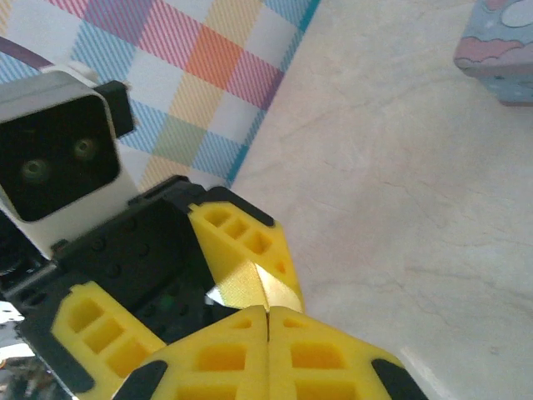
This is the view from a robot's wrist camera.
If the end effector travels 30 centimeters straight along where it's pointed, does it stop short of the cartoon tin box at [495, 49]?
A: No
B: Yes

A

Does the end effector need a leftward or rightward shift to align with the cartoon tin box?
A: right
B: left

A

What's the image-vertical offset of the cartoon tin box from the gripper's line in the wrist camera?
A: down: 7 centimeters
B: up: 7 centimeters

B

